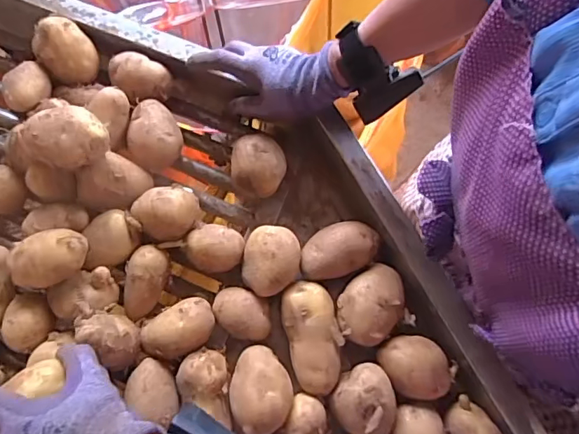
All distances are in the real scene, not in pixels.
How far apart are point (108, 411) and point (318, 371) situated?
18.5 centimetres

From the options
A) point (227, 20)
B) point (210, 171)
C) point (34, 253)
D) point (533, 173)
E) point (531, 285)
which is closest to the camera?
point (533, 173)

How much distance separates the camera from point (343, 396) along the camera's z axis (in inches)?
17.29

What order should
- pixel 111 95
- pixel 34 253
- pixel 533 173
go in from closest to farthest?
pixel 533 173 → pixel 34 253 → pixel 111 95

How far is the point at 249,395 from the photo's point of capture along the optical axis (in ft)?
1.372

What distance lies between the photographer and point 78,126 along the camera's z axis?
1.424 ft

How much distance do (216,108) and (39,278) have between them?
0.845ft

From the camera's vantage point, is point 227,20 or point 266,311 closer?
point 266,311

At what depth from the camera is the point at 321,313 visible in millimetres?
463

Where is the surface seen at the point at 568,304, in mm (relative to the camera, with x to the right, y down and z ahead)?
(126, 39, 239)

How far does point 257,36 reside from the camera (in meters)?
1.103

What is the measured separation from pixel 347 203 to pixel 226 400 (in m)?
0.238

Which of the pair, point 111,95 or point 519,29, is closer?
point 519,29

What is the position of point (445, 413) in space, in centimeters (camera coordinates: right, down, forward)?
(13.6, 17.3, 46.4)

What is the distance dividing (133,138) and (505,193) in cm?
36.5

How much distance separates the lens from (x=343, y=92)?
1.547ft

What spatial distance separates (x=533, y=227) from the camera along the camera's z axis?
0.243m

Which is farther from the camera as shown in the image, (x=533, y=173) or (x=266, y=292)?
(x=266, y=292)

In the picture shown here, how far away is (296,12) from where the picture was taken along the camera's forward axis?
106.5cm

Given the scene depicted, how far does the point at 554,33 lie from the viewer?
22.9cm

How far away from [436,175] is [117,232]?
0.297 meters

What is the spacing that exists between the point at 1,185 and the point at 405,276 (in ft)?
1.361

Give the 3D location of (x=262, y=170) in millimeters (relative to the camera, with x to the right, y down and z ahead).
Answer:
(-29, -48, 492)
